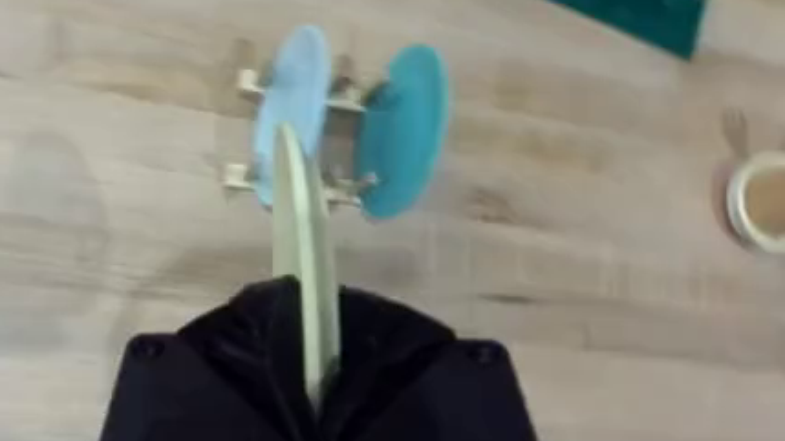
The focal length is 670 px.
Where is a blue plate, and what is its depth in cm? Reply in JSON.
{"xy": [405, 119], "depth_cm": 42.9}
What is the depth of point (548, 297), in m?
0.53
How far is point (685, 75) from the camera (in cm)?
56.9
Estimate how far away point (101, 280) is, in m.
0.45
